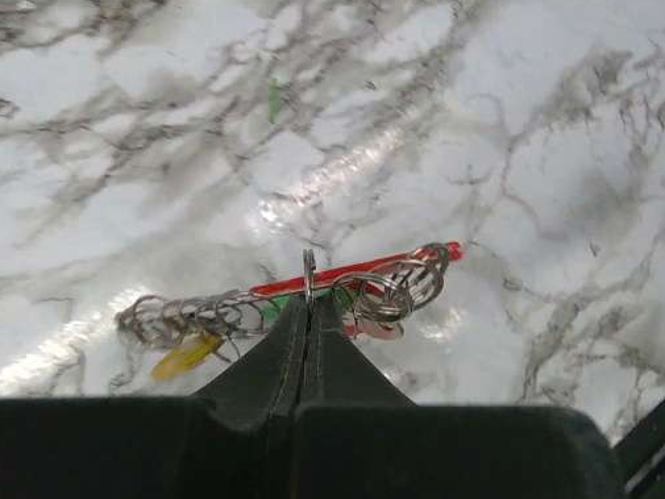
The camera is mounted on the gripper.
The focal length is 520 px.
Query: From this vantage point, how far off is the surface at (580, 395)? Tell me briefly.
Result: 324 millimetres.
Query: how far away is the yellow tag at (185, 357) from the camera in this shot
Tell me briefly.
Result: 266 millimetres or so.
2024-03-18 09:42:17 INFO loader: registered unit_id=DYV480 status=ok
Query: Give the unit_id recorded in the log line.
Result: The unit_id in the log line is DYV480.
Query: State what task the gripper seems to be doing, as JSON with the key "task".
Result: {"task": "gripping a tangled metal wire item"}
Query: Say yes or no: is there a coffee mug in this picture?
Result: No, there is no coffee mug in the picture.
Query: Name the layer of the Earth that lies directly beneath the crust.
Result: The mantle
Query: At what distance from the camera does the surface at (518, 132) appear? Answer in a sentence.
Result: I'd estimate 339 millimetres.
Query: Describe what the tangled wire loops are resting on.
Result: The tangled wire loops are resting on a white and grey marble-patterned surface.
